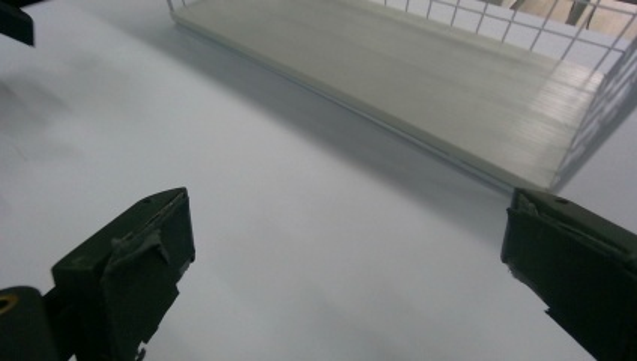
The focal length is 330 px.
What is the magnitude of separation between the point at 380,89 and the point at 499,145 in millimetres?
95

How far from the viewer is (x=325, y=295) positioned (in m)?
0.173

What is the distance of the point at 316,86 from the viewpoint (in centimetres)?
27.0

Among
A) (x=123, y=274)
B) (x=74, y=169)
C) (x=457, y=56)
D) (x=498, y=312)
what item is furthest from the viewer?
(x=457, y=56)

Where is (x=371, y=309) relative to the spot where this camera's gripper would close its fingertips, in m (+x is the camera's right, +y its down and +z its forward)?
(0.019, 0.060, 0.056)

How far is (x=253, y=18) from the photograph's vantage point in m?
0.337

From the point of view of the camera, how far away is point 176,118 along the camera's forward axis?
0.267m

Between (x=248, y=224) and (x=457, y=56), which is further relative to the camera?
(x=457, y=56)

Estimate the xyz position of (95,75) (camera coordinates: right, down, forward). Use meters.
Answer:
(-0.210, -0.098, 0.306)

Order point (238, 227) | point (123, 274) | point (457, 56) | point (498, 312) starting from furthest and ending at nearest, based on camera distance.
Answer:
point (457, 56)
point (238, 227)
point (498, 312)
point (123, 274)

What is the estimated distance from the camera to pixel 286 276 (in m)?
0.181

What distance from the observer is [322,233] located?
19.7 centimetres

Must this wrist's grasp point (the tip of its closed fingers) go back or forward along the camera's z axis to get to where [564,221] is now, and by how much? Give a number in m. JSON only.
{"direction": "back", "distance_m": 0.041}

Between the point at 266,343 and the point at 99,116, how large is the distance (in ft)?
0.761

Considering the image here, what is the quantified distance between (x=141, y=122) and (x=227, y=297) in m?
0.170

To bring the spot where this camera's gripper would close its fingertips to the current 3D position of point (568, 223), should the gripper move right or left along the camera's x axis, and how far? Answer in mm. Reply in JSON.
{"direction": "right", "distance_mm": 46}

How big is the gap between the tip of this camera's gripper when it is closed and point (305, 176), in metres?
0.113

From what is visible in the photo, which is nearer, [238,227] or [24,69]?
[238,227]

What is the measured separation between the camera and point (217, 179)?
0.225 meters

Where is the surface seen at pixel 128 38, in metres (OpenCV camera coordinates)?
(-0.204, -0.152, 0.349)

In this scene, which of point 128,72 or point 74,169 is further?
point 128,72

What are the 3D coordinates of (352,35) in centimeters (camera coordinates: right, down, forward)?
(3.3, -13.8, 31.0)

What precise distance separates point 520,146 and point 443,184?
0.056 metres

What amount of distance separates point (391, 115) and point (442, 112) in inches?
1.48

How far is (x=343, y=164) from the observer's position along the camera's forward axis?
0.754 ft

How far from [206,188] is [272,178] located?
0.045 m

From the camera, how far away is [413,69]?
272mm
